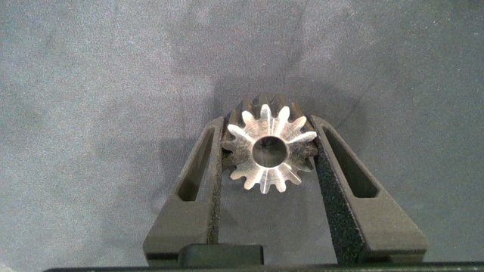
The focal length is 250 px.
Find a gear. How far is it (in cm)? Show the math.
Pixel: (268, 156)
Endpoints: (222, 142), (307, 153)
Span in the image = √((307 − 222)² + (153 − 142)²) = 86 px
True span ≈ 3.7 cm
Depth = focal length × true span / span in the image = 250 × 3.7 / 86 = 10.8 cm
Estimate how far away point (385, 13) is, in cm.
10.6
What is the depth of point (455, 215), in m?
0.148
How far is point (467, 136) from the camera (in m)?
0.126
